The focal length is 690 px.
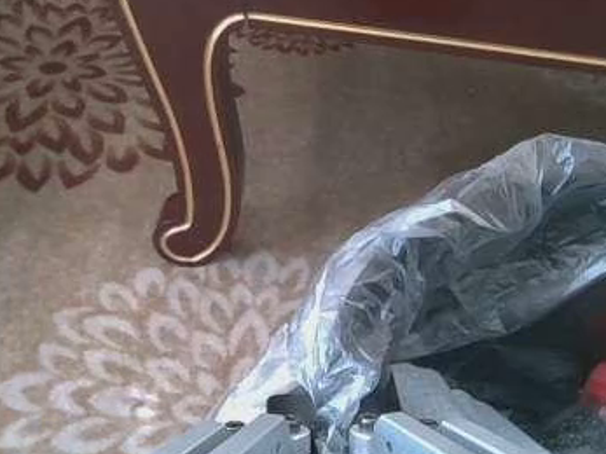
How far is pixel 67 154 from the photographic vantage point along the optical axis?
910 mm

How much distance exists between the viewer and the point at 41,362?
669 mm

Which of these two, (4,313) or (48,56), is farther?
(48,56)

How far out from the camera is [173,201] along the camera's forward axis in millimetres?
767

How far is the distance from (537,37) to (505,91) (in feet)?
2.005

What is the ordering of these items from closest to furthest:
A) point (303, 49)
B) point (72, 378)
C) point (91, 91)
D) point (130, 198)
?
point (72, 378) → point (130, 198) → point (91, 91) → point (303, 49)

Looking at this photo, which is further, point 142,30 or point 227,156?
point 227,156

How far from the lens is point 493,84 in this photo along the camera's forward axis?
1.182 metres

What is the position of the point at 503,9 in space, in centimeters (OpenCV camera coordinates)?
(16.3, -17.7, 56.7)

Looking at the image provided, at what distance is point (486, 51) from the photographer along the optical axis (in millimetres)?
589

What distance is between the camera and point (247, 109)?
1036mm

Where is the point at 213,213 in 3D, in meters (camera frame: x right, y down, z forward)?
(-0.096, -0.014, 0.740)

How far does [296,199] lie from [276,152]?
10.1cm

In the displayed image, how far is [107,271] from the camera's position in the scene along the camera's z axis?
0.767 m

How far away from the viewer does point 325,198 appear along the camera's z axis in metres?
0.909

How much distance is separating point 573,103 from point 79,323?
882mm

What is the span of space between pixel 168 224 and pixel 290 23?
0.926 ft

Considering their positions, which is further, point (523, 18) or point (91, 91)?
point (91, 91)

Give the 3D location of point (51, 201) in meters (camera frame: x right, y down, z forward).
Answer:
(-0.311, -0.031, 0.841)

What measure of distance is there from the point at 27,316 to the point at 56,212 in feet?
0.542

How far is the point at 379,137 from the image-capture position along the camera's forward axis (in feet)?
3.369

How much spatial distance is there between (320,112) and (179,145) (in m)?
0.416

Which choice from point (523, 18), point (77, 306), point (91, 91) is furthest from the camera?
point (91, 91)
